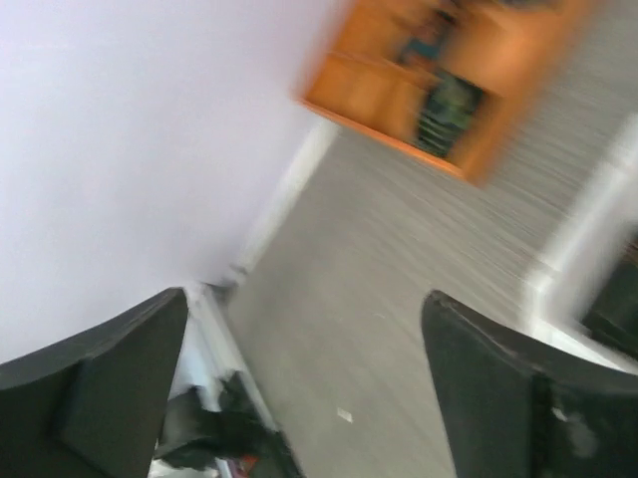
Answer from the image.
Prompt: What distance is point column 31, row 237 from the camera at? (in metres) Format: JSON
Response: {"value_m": 0.629}

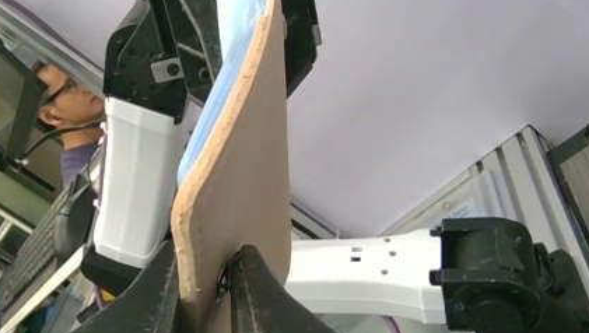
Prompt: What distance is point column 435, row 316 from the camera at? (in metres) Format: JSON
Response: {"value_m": 0.482}

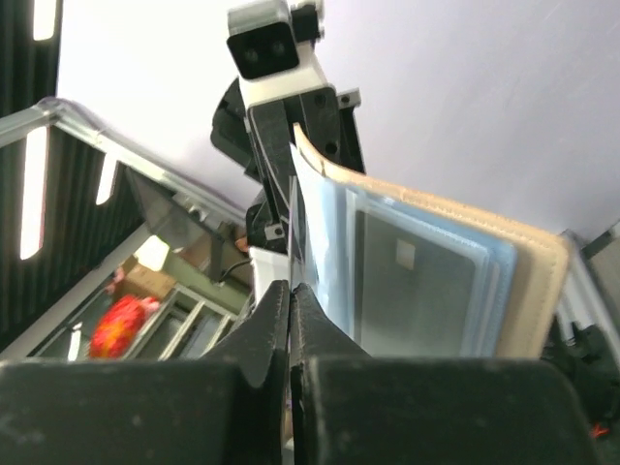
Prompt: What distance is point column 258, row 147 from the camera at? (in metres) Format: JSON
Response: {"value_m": 0.281}

